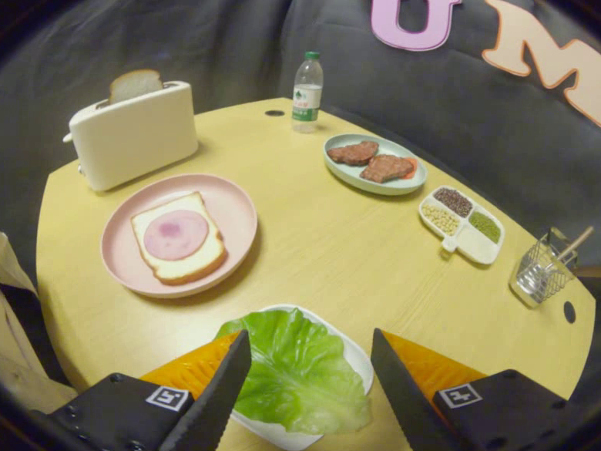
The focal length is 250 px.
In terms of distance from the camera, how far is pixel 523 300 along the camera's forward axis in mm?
259

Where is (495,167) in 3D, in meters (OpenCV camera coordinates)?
(0.460, -0.168, 0.456)

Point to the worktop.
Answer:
(327, 252)

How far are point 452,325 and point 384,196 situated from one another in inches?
10.55

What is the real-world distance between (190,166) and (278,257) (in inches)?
11.11

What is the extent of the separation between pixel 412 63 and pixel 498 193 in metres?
0.438

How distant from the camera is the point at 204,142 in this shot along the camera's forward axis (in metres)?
0.512

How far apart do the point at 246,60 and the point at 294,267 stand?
861 millimetres

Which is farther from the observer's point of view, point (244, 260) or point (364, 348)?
point (244, 260)

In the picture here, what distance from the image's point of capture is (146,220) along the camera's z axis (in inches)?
11.37

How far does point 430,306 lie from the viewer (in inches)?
10.80

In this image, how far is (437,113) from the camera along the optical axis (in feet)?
1.683

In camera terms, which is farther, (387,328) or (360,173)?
(360,173)

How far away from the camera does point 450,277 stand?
303 mm

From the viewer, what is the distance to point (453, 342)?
0.235m

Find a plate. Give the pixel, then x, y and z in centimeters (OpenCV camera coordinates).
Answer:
[228, 206], at (-10.1, -3.2, 34.4)

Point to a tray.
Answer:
(358, 358)

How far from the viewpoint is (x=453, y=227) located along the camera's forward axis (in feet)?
1.164

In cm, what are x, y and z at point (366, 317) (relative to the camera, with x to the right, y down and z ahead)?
(7.5, 12.1, 26.6)
